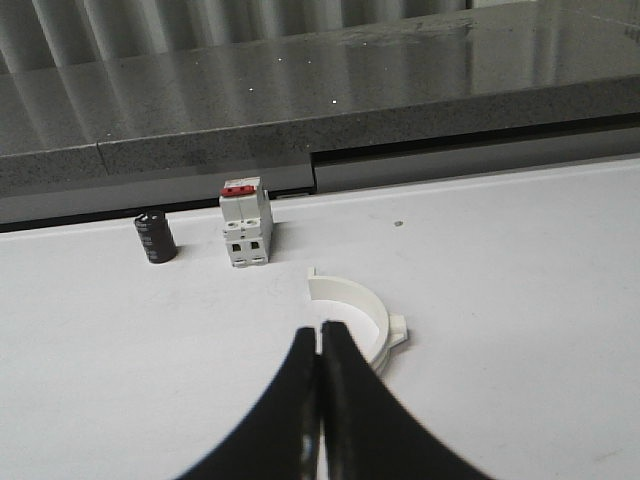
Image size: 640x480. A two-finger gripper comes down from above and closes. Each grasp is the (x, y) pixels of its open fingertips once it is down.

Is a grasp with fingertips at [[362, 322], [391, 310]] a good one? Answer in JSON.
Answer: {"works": true}

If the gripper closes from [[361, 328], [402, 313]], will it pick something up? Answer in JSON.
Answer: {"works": true}

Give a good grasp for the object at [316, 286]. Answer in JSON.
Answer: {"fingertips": [[349, 314], [384, 299]]}

